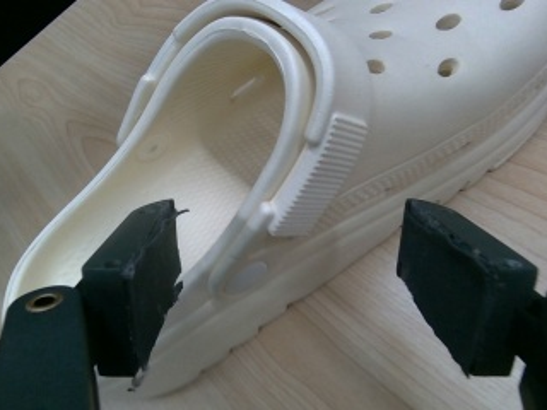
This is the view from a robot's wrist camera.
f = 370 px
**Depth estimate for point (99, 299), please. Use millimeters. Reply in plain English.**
About 66 millimeters.

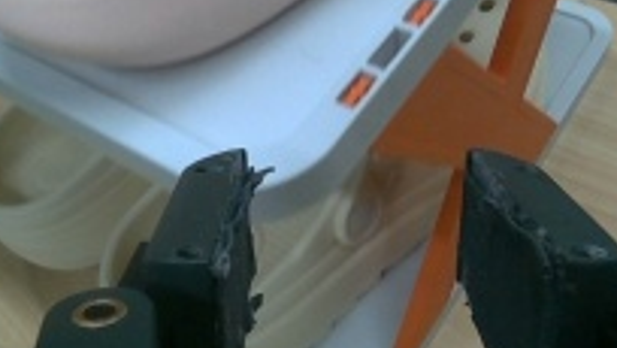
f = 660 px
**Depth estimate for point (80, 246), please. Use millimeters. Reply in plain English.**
About 300 millimeters.

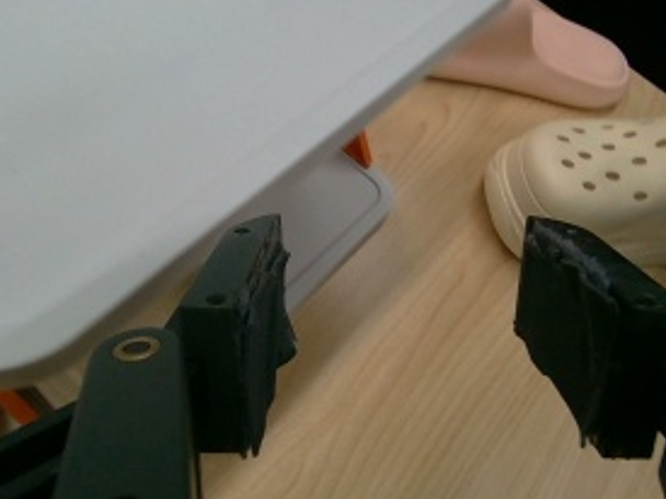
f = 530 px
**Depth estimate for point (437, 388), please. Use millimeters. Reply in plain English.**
About 298 millimeters.

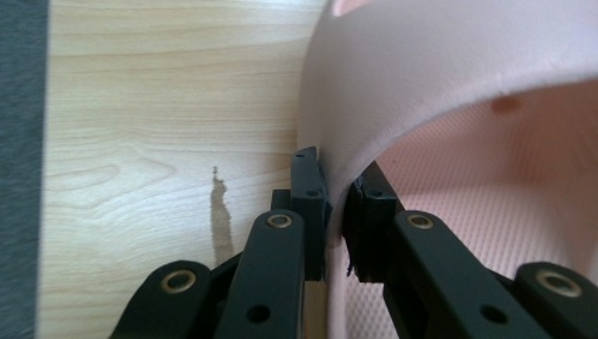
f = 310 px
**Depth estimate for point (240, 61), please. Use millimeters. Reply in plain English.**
About 180 millimeters.

